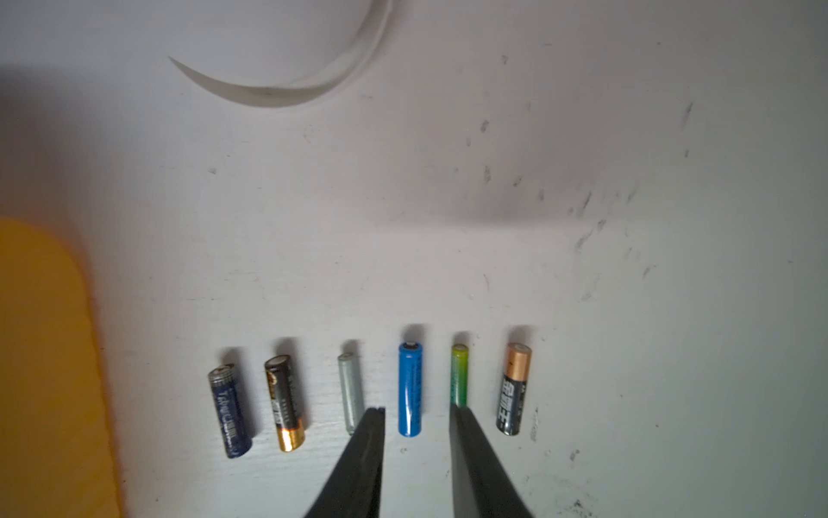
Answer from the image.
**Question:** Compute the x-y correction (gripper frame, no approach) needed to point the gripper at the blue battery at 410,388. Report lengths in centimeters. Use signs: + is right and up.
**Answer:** -0.3, -4.6

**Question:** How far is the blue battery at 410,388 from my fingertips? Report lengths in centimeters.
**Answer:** 7.0

